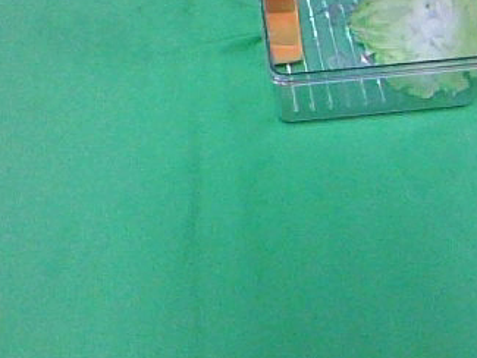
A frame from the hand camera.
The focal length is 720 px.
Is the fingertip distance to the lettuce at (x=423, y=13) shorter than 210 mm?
no
